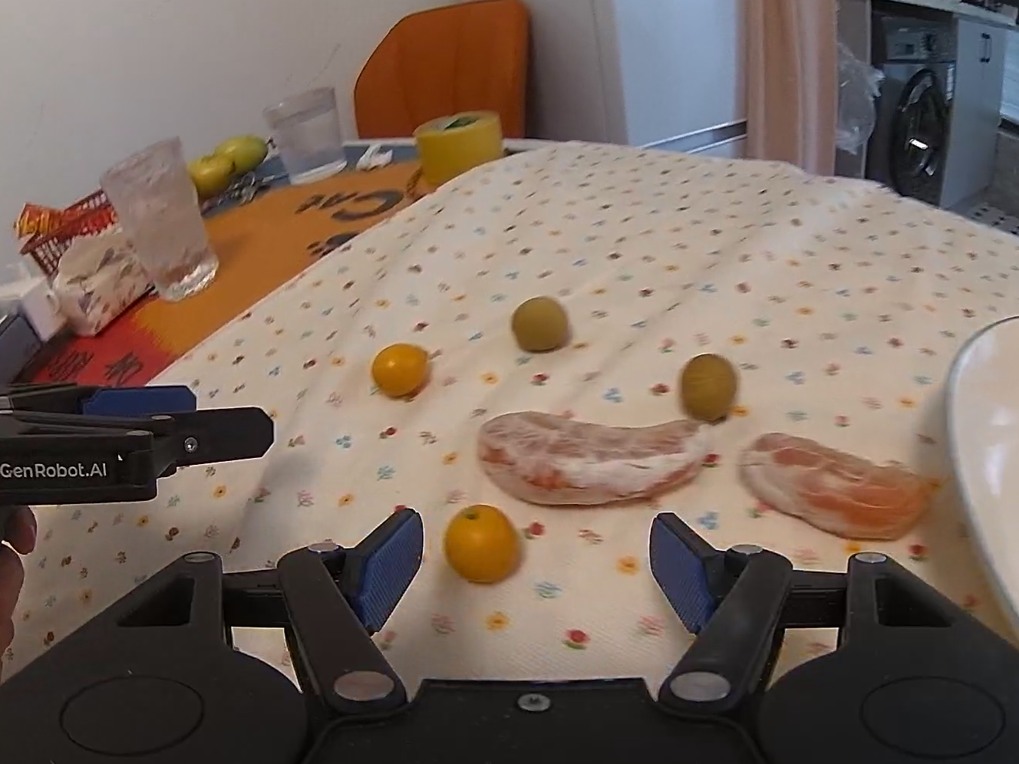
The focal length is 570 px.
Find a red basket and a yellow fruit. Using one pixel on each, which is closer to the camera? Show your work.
Red basket: at (57, 224), depth ≈ 48.2 cm
Yellow fruit: at (400, 370), depth ≈ 25.9 cm
Depths: 25.9 < 48.2
Answer: yellow fruit
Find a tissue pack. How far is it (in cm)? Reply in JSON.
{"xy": [100, 285], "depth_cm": 38.5}
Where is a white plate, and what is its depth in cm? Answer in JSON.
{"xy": [994, 416], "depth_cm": 17.5}
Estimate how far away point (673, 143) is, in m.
0.975
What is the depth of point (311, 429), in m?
0.247
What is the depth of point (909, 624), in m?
0.068
